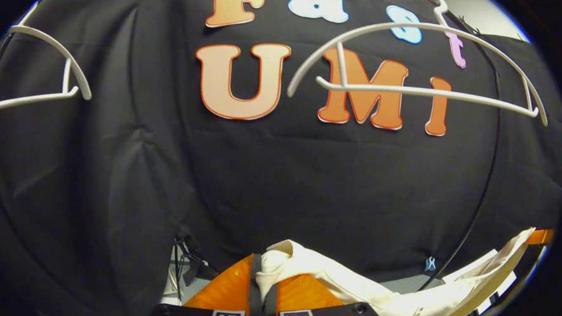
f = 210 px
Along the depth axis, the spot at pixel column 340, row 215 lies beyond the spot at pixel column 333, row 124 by 13.2cm.
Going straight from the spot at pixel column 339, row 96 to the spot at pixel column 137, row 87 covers 69.2cm.
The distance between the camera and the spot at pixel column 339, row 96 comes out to 66.3cm.
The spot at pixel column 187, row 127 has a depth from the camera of 66.7cm.
